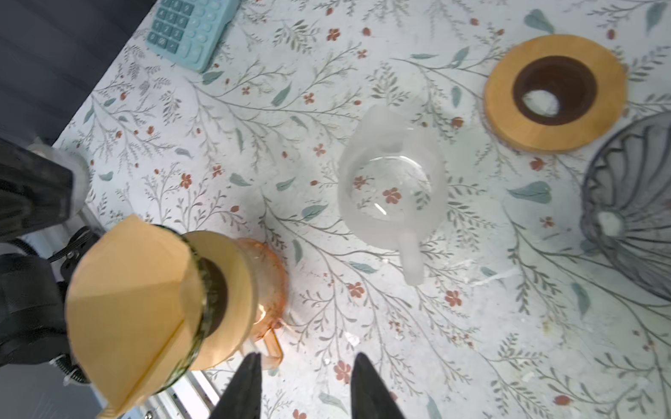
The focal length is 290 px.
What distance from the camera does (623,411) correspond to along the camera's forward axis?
0.799 feet

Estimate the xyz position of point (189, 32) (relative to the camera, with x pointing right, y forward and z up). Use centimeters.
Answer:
(-19.7, 36.4, 22.3)

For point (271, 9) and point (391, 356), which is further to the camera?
point (271, 9)

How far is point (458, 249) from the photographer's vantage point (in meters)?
0.282

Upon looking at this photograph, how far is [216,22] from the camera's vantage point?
35.6cm

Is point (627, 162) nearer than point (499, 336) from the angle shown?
Yes

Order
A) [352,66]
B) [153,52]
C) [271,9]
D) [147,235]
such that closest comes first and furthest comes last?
[147,235]
[352,66]
[271,9]
[153,52]

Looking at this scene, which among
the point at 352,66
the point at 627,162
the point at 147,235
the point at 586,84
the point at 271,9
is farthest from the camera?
the point at 271,9

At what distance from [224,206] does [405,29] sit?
28.2 centimetres

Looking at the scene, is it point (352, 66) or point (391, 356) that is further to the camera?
point (352, 66)

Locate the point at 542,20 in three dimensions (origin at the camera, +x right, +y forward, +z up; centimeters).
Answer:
(20.1, 30.1, 17.4)

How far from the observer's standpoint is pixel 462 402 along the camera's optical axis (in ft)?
0.861

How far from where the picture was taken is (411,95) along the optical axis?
31.4cm

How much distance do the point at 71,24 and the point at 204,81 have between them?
22.4 centimetres

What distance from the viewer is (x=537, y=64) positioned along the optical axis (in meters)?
0.269

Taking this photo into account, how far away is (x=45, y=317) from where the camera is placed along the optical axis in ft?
0.743

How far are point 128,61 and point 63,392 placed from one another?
1.446 feet

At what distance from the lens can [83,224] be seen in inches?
14.79

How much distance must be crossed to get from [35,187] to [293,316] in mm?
237

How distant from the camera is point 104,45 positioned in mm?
421

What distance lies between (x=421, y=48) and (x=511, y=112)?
0.116 metres

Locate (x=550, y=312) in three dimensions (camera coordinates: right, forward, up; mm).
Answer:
(179, 262, -80)

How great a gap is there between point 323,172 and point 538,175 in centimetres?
20.1
